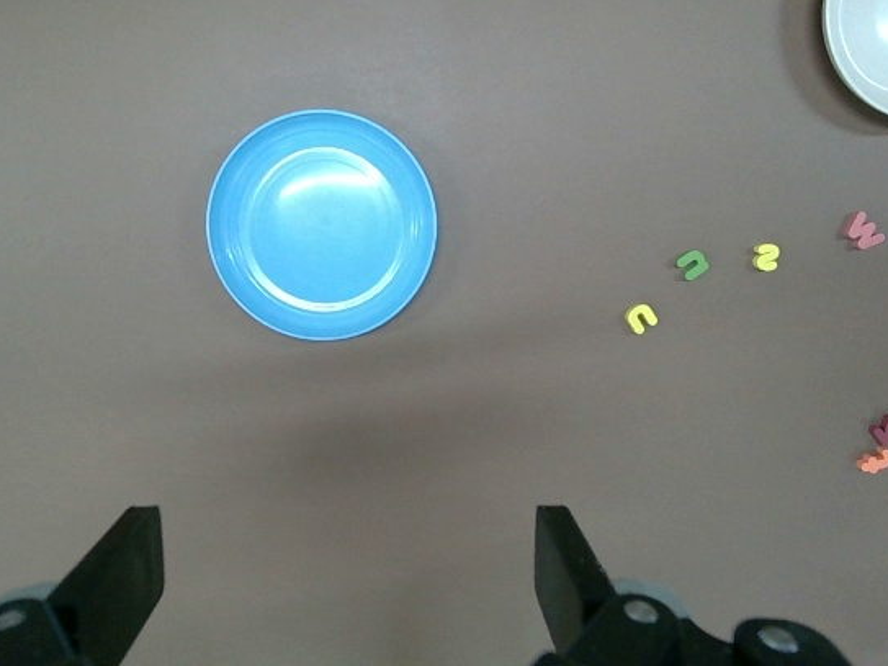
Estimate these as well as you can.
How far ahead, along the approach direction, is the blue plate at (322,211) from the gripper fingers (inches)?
15.8 inches.

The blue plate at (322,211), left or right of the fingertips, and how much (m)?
About 0.050 metres to the left.

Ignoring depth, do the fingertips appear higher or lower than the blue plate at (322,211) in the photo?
The fingertips are lower in the photo.

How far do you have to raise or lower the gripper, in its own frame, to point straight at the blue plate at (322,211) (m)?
It's 0.087 metres up in the gripper's frame.

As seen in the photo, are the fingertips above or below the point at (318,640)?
In the photo, the fingertips are above the point at (318,640).

